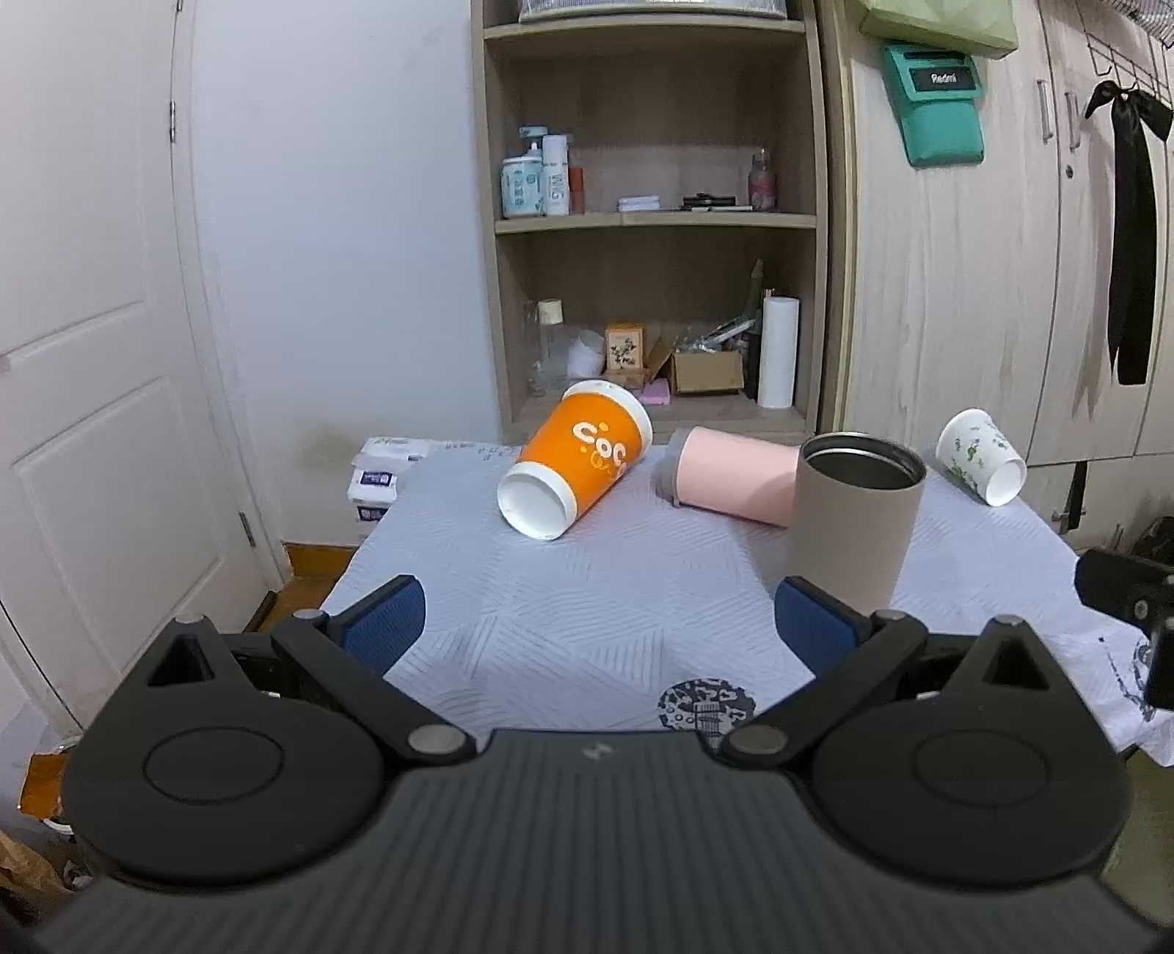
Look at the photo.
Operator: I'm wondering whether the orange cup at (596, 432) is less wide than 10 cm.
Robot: yes
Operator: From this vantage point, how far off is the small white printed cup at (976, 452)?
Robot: approximately 41.3 cm
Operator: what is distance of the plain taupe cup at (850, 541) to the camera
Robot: approximately 26.5 cm
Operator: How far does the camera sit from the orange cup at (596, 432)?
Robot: approximately 42.9 cm
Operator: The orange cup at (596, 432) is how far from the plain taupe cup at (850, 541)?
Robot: approximately 22.0 cm
